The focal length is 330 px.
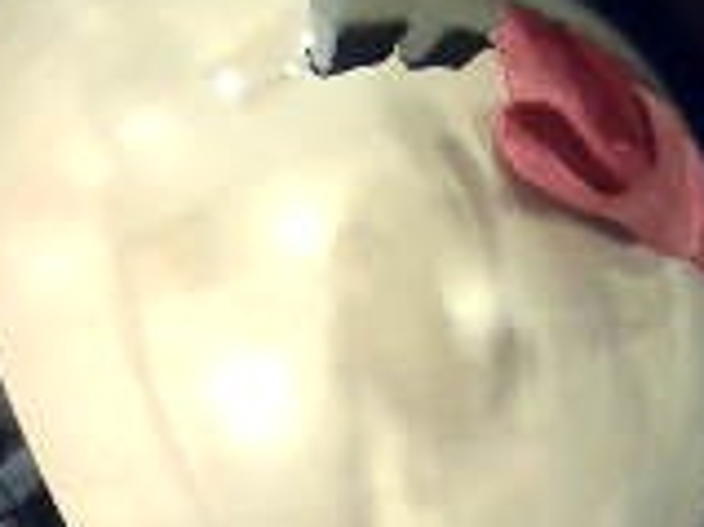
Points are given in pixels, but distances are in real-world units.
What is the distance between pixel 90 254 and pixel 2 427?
69.39 inches

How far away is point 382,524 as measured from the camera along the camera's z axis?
0.18 m

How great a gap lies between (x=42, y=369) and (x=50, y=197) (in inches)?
5.68

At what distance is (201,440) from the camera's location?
178mm

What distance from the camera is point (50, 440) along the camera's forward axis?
171 mm

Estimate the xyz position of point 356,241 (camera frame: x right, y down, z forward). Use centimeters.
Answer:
(0.2, -1.1, 19.4)

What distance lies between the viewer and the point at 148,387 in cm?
18.1

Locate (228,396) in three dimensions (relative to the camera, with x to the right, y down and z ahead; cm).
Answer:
(-7.1, 7.8, 18.3)

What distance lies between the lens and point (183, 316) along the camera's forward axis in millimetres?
187

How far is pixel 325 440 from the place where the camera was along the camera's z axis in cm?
18.2

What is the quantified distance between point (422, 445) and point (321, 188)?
15.1 cm

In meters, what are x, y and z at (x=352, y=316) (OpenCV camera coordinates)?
(0.000, 0.028, 0.190)

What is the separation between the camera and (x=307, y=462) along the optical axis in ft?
0.59

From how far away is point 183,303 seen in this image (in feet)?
0.62

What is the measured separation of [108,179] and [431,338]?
0.22 metres

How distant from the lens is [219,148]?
19.7 centimetres

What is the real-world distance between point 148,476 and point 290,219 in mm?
204

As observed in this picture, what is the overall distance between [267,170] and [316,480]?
0.18 metres
